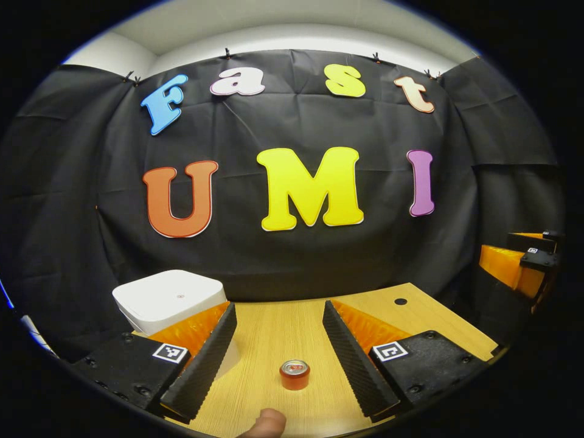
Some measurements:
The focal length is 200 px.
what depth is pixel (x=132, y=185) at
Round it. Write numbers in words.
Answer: fifty-eight centimetres
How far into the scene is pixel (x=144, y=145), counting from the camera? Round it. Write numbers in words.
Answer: sixty centimetres
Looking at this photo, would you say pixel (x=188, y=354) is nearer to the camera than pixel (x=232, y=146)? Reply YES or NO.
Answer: YES
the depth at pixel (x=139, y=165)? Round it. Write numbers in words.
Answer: fifty-nine centimetres
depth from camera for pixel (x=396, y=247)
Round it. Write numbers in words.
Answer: sixty-seven centimetres
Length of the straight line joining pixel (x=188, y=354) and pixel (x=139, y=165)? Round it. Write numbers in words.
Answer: eighty-five centimetres
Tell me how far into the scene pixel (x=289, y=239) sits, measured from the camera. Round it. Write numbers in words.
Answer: sixty-three centimetres
